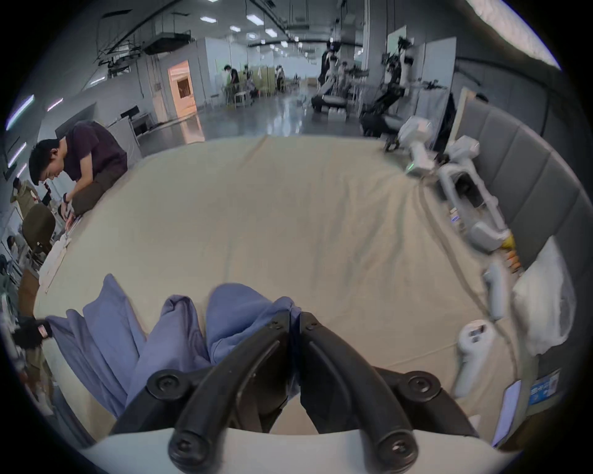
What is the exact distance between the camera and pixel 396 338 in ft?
0.634

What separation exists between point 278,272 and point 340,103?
11.860ft

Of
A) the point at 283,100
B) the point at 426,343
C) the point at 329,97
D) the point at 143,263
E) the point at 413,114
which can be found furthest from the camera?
the point at 283,100

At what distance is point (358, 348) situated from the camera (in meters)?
0.191

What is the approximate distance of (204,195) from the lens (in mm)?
395

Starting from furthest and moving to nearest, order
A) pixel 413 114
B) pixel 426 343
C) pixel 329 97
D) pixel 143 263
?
pixel 329 97 → pixel 413 114 → pixel 143 263 → pixel 426 343

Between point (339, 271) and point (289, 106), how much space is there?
459.6cm

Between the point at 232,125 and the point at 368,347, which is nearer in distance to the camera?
the point at 368,347

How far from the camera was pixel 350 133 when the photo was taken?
2.103 meters

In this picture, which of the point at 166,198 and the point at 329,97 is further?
the point at 329,97

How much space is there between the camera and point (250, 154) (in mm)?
541

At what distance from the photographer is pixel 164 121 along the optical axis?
4.395 meters

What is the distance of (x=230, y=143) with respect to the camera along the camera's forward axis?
637 millimetres

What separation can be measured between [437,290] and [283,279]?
0.268m

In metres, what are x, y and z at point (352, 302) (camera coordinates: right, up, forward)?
(0.079, -0.094, 0.232)

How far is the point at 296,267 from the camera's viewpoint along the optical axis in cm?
26.9

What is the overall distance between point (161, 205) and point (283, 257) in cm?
38.0

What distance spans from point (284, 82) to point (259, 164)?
6.653 metres

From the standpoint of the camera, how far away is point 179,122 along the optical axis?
3.901 meters

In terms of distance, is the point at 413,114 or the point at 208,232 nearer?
the point at 208,232

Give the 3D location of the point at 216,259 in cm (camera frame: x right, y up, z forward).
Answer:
(-13.7, -3.9, 27.8)

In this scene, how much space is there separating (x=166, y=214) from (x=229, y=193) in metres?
0.176

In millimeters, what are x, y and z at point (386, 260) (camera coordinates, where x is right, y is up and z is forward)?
(153, -40, 273)
